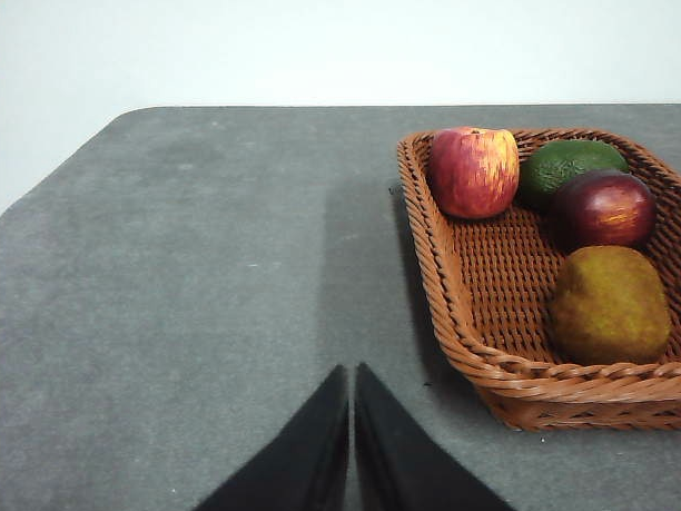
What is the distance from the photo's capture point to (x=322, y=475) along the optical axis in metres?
0.081

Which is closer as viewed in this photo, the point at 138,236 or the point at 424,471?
the point at 424,471

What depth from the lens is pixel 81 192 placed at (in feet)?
1.568

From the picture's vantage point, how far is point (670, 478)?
8.86 inches

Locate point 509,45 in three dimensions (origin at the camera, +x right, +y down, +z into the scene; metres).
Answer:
(0.221, -0.277, 0.663)

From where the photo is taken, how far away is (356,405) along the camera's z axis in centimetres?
11.2

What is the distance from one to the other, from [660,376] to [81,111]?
0.733 meters

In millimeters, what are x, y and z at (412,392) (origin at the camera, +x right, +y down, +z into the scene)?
(38, 73, 270)

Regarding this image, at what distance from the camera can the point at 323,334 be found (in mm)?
309

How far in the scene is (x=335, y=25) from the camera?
0.646 metres

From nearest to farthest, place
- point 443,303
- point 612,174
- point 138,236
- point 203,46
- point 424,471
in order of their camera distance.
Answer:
point 424,471, point 443,303, point 612,174, point 138,236, point 203,46

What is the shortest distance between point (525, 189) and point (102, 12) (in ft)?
1.829

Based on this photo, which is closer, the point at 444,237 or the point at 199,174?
the point at 444,237

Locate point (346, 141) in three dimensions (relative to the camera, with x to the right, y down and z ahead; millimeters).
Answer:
(7, -133, 591)

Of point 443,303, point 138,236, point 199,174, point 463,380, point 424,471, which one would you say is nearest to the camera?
point 424,471

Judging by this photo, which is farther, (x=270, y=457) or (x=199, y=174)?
(x=199, y=174)

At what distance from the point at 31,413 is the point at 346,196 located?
0.296 meters

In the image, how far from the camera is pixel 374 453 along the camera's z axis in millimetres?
88

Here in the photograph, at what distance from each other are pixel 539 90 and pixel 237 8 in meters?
0.414

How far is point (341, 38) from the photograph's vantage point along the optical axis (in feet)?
2.149

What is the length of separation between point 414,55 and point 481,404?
531 mm

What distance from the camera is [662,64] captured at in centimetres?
68.1

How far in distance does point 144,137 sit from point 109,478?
18.38 inches
